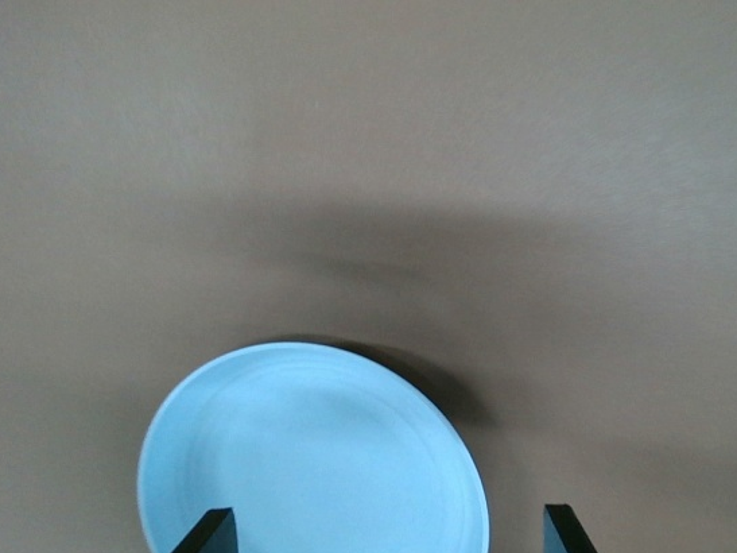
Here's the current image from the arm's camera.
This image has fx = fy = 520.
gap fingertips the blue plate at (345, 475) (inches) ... 5.6
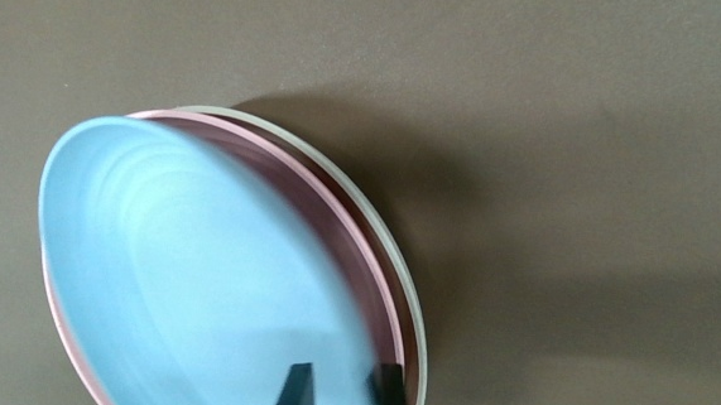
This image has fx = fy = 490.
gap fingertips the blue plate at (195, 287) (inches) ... 3.3
